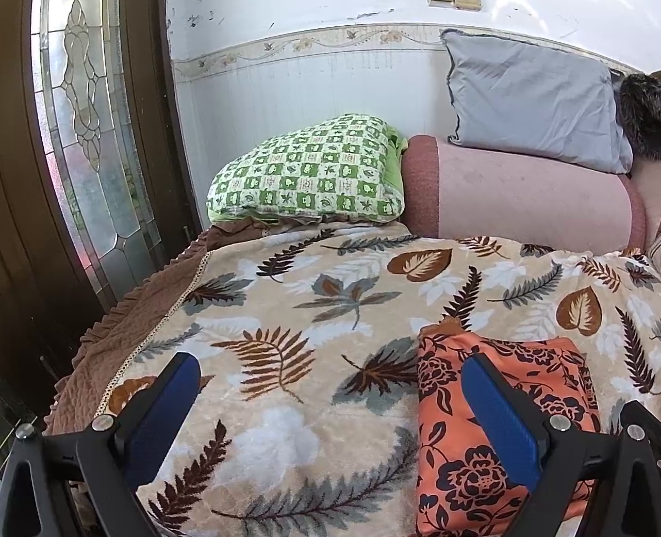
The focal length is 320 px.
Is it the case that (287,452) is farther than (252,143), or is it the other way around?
(252,143)

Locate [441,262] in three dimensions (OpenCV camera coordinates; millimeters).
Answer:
(239, -12, 656)

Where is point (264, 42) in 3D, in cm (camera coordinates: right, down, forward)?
(-23.5, -80.5, 90.3)

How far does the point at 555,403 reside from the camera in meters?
0.271

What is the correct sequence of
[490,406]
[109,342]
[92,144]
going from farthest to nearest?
[92,144], [109,342], [490,406]

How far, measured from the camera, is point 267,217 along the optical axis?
75.5 centimetres

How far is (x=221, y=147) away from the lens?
3.849 ft

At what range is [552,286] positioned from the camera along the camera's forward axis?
548mm

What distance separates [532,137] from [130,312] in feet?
3.601

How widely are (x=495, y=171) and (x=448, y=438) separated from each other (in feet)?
2.305

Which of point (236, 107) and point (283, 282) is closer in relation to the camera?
point (283, 282)

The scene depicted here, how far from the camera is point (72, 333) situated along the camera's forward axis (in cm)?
69.4

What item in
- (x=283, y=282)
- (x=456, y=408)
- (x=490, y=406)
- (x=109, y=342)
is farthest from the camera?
(x=283, y=282)

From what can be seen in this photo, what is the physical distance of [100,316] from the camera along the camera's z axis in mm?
798

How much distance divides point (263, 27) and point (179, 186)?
2.304ft

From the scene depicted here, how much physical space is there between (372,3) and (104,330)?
1.161m

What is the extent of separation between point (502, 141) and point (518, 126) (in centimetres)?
6.9

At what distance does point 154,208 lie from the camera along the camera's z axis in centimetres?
103.1

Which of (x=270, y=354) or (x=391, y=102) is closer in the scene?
(x=270, y=354)

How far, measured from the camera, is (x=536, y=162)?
71.8 cm

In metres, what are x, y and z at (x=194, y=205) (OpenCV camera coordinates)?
(-0.565, -0.260, 1.216)

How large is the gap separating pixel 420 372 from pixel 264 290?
34.3 cm

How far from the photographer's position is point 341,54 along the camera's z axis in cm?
87.6
